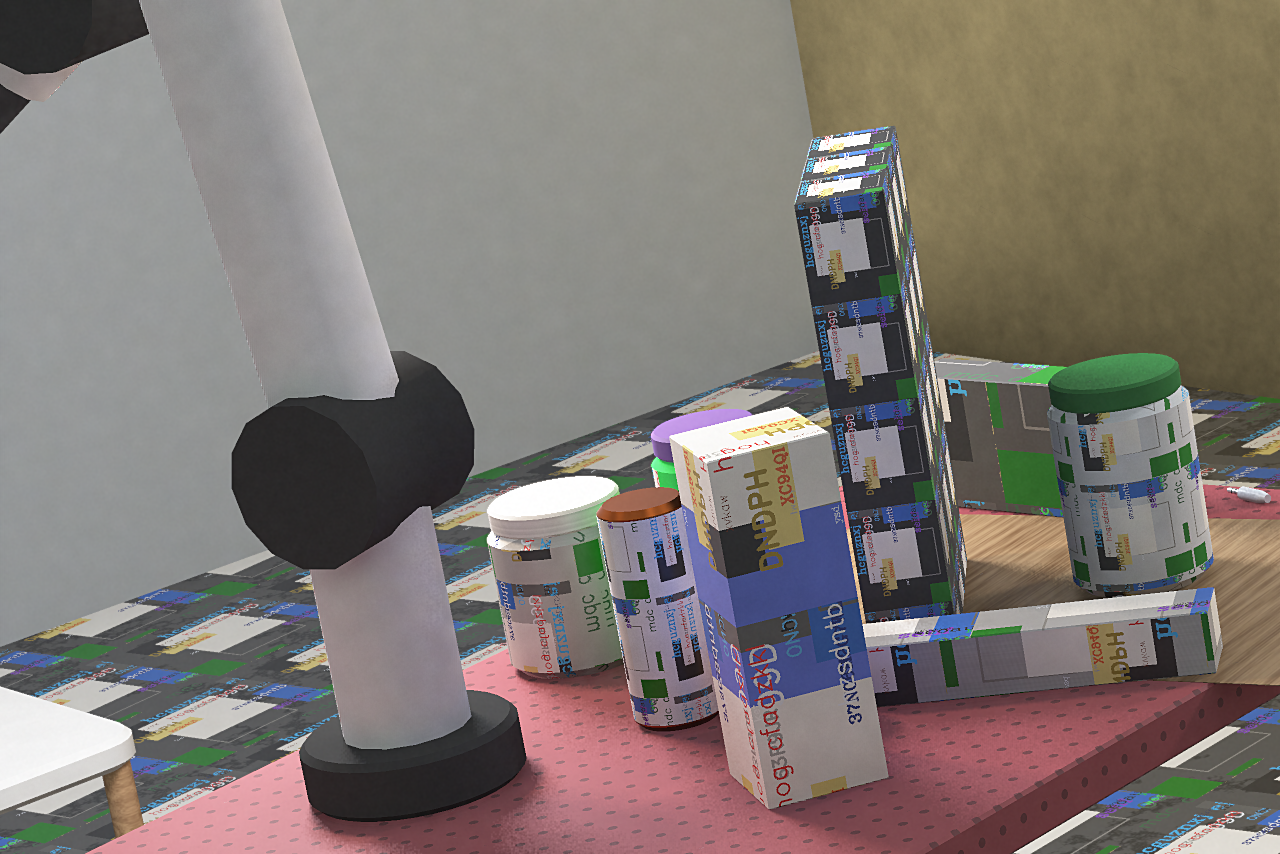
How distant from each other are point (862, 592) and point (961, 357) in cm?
418.0

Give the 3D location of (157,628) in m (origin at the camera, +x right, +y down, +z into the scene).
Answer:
(-0.651, 0.272, 6.221)

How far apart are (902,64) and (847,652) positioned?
14.272ft

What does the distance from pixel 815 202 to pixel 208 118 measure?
358 mm

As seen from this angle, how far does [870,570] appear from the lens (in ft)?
8.87

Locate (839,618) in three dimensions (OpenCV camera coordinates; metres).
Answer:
(0.108, 0.104, 2.493)

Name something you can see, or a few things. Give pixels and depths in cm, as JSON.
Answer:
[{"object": "jar", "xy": [1129, 475], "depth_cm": 272.6}]

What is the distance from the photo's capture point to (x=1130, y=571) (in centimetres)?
274.3

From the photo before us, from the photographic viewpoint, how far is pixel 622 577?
2643 mm

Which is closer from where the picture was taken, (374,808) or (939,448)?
(374,808)

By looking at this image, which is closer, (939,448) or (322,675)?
(939,448)

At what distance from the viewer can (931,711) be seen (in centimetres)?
261.7

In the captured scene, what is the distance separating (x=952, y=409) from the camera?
9.777 feet

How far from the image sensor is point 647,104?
682.4cm

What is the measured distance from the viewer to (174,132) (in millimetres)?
6351

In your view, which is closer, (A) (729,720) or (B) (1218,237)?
(A) (729,720)

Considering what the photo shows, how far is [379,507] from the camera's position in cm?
254.5

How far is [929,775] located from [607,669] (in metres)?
0.34
